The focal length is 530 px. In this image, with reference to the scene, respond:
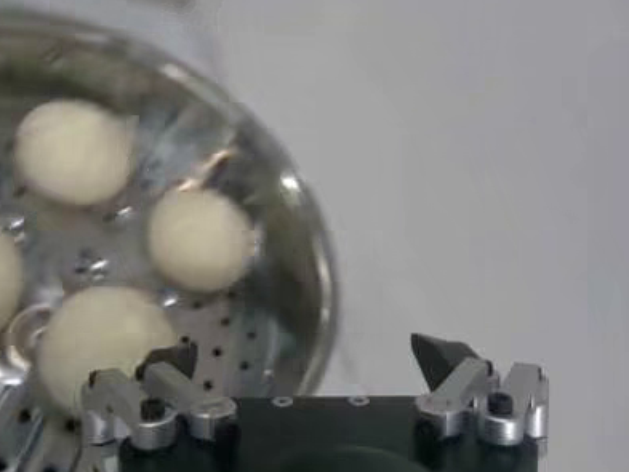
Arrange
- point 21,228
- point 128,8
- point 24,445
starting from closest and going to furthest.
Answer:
point 24,445, point 21,228, point 128,8

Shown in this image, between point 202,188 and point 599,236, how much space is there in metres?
0.326

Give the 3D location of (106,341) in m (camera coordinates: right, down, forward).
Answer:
(-0.104, 0.052, 0.257)

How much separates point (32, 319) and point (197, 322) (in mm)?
102

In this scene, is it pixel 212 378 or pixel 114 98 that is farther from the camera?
pixel 114 98

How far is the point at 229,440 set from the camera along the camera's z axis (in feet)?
0.487

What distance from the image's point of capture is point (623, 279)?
1.429 ft

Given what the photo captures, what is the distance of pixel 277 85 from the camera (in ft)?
2.325

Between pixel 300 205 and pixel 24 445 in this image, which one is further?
pixel 300 205

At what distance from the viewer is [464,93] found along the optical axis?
0.526m

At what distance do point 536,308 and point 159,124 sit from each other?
36.0 cm

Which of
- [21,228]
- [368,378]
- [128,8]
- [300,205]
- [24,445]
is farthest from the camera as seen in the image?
[128,8]

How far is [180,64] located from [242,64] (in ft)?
1.312

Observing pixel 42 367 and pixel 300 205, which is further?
pixel 300 205

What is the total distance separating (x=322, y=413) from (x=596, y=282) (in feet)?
1.214

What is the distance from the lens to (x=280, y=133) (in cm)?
70.5

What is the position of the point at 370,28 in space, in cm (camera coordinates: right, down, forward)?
(6.3, -23.8, 60.2)

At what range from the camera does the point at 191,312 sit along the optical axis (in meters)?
0.351

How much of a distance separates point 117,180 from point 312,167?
35.4cm

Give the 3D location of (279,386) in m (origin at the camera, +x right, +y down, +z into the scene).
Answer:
(-0.022, 0.091, 0.321)

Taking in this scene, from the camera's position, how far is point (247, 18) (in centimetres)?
74.8

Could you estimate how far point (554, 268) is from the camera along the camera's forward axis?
47.2 cm

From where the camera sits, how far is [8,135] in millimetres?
346
